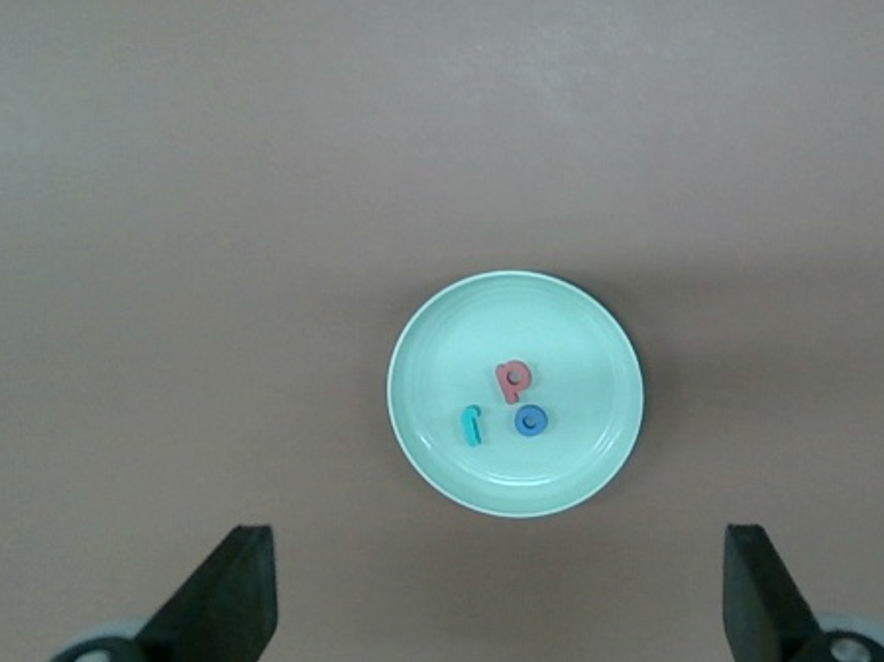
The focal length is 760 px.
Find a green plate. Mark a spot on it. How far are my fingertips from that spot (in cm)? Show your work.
Where the fingertips would meet: pixel (502, 542), depth: about 16.4 cm
Green plate: pixel (494, 319), depth: about 59.6 cm
Ahead = object depth - fingertip depth = 59.6 - 16.4 = 43.2 cm
Right of the fingertips: about -3.4 cm
Down from the fingertips: about -1.1 cm
Total distance = sqrt(ahead^2 + right^2 + down^2) = sqrt(43.2^2 + (-3.4)^2 + (-1.1)^2) = 43.3 cm
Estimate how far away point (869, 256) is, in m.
0.58
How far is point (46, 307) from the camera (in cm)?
62.6
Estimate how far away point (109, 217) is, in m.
0.61
